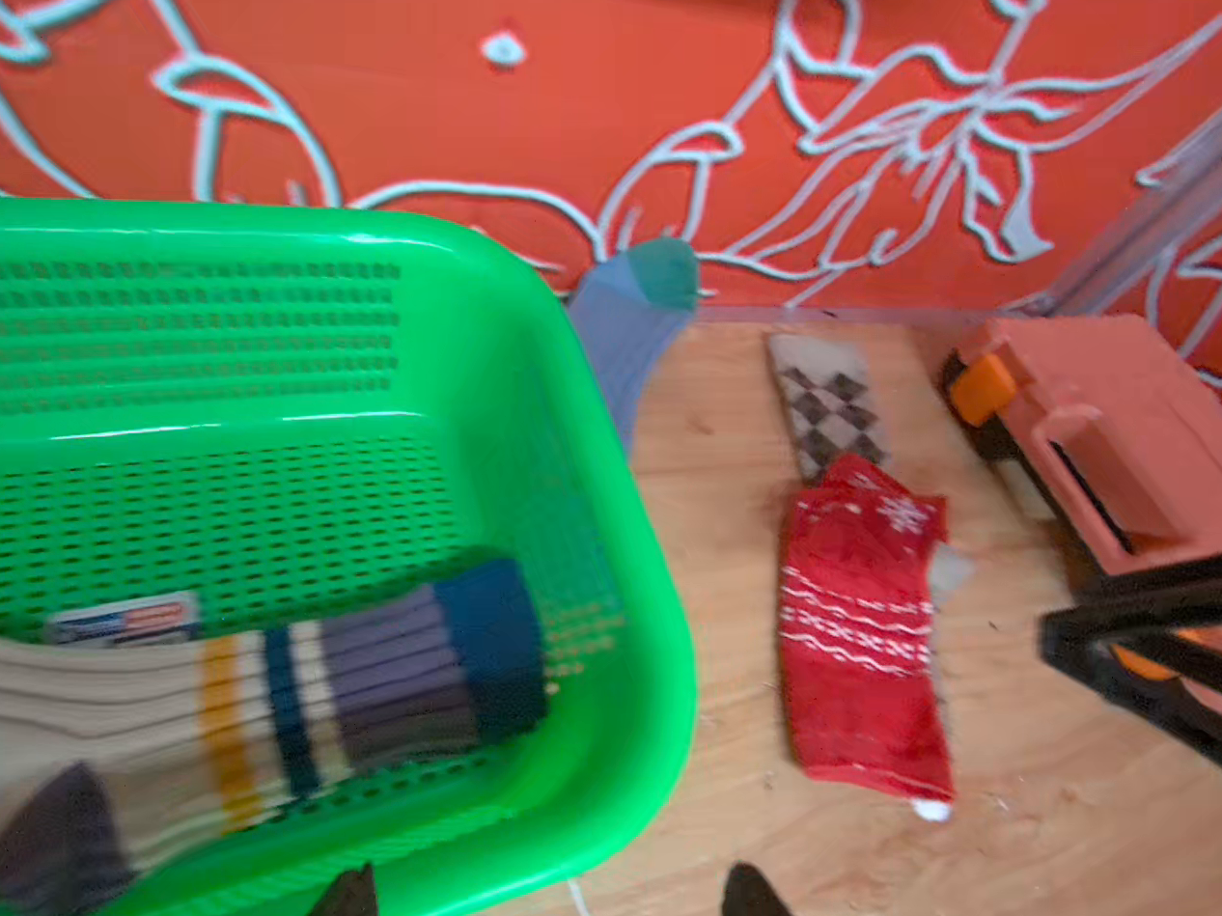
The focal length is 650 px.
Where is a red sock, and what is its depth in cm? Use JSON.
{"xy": [861, 541], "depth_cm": 36.3}
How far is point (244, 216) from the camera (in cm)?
26.8
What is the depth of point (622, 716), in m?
0.22
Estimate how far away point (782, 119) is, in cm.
39.5
